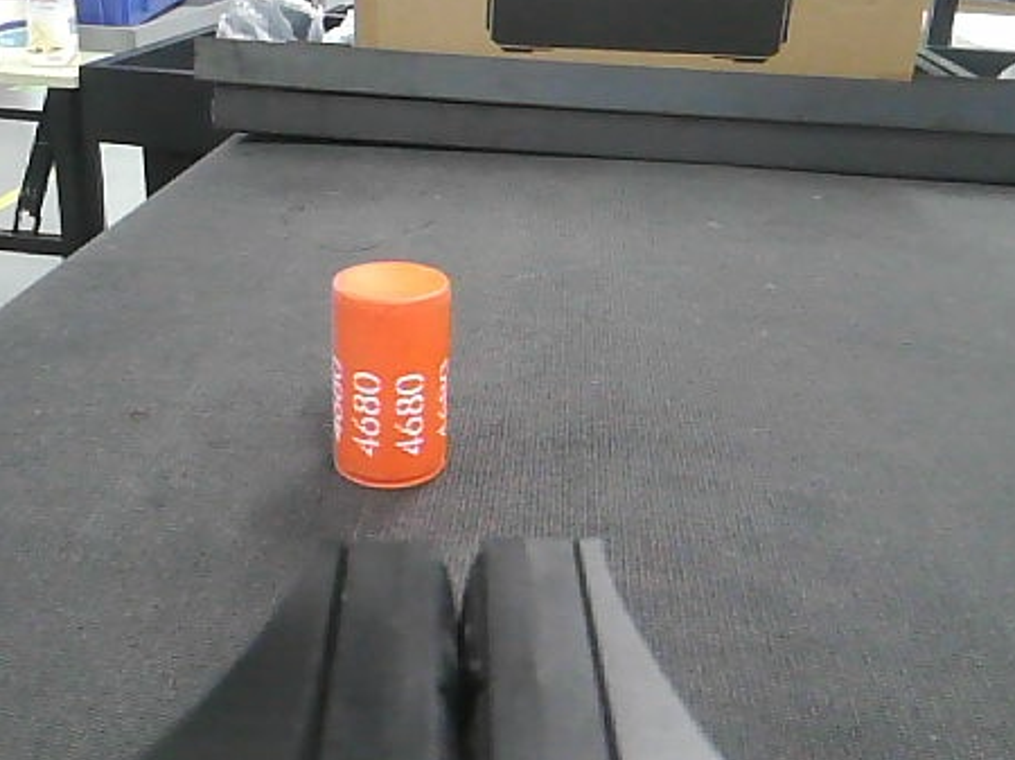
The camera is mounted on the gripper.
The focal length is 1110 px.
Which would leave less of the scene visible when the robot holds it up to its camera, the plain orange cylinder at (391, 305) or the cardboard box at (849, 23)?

The cardboard box

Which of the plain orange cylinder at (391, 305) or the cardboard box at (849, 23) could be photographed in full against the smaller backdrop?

The plain orange cylinder

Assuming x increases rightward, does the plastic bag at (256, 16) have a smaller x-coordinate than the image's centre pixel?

Yes

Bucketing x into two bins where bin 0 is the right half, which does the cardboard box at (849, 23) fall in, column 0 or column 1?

Column 0

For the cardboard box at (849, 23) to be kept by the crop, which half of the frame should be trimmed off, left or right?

Left

